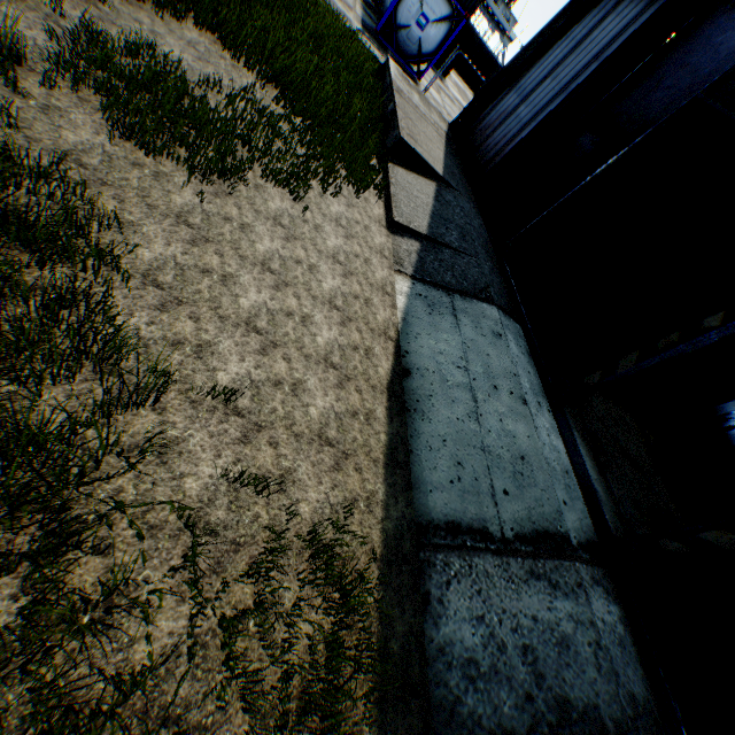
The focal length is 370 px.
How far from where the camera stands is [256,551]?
2.85m

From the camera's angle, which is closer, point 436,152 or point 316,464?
point 316,464

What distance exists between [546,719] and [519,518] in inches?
72.4

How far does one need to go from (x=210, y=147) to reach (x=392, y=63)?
11.5 m

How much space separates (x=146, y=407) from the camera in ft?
9.31

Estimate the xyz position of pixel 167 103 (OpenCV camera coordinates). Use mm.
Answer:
(-2358, -3101, 4324)

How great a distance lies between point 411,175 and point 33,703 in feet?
33.3

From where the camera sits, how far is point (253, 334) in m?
3.87

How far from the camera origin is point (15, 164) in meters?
2.92

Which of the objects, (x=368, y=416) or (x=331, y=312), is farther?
(x=331, y=312)

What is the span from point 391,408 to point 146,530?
2955 mm

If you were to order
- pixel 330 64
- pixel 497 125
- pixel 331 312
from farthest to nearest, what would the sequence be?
1. pixel 497 125
2. pixel 330 64
3. pixel 331 312

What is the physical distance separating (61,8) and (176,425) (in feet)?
16.8

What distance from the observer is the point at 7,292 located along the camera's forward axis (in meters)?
2.61

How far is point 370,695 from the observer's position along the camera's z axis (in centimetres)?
288

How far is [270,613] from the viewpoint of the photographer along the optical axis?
2.70 m

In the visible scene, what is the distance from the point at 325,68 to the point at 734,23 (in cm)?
859

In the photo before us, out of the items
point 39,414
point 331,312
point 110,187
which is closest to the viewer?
point 39,414

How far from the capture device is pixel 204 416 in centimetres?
310

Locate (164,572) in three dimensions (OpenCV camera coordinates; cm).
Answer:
(-133, 135, 242)

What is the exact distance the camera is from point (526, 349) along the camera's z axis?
23.8 ft

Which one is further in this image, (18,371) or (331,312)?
(331,312)

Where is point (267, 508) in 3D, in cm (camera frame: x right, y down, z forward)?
(-84, 117, 307)
